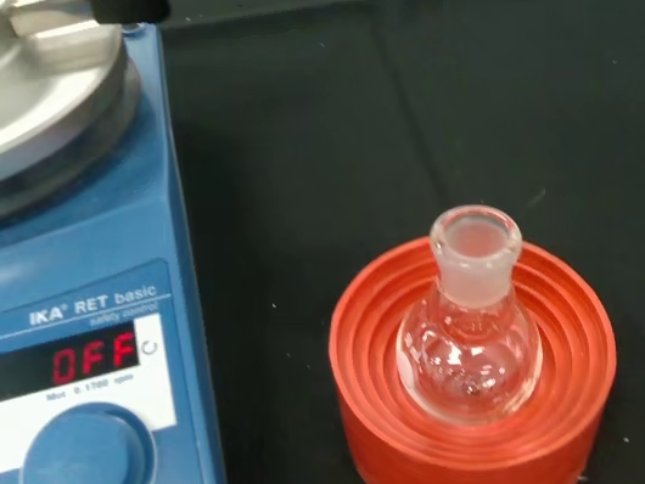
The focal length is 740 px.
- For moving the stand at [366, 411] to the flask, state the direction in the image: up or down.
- up
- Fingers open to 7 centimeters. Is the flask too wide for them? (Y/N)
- N
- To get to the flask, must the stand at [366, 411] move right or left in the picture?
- right
